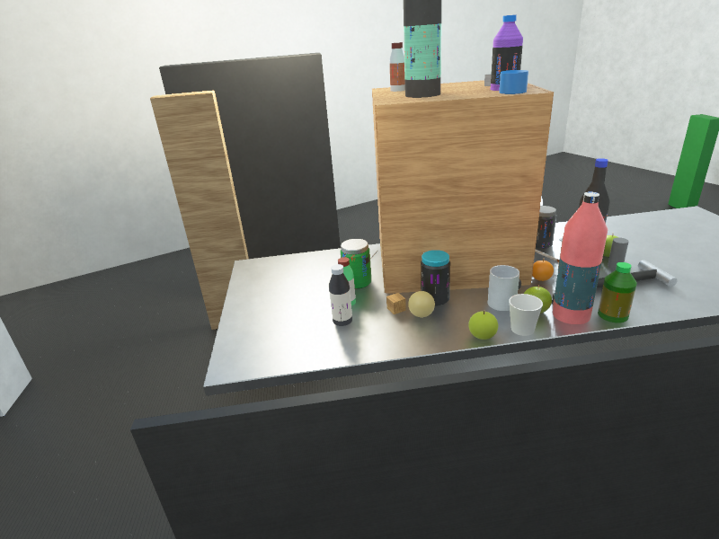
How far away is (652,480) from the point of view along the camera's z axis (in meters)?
0.870

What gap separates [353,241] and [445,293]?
30.3cm

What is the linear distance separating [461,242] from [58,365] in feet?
6.553

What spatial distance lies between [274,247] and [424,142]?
1537 mm

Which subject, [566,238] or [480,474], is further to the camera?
[566,238]

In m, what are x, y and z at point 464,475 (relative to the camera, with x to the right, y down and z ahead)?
(0.180, 0.355, 0.795)

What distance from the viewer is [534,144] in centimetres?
110.0

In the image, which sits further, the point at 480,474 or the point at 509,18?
the point at 509,18

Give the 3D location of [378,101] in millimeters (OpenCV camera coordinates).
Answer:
(46, -401, 1105)

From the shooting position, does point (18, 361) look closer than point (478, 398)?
No

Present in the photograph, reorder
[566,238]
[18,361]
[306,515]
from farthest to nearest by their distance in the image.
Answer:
[18,361] > [566,238] > [306,515]

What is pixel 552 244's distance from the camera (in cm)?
147.3

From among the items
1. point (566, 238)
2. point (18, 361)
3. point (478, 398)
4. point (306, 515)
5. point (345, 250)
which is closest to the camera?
point (478, 398)

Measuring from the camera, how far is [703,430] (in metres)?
0.822

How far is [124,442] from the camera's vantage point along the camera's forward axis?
1.720 m

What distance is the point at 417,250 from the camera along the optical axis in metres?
1.232

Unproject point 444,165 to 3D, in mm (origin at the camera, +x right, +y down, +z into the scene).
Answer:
(207, -253, 1125)

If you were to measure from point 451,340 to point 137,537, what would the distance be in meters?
1.129

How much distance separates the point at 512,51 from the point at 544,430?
0.839 metres

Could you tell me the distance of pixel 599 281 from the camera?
1.228 meters

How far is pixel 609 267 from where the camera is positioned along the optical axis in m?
1.333

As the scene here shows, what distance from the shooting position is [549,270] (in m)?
1.264

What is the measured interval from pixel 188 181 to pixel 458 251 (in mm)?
1292
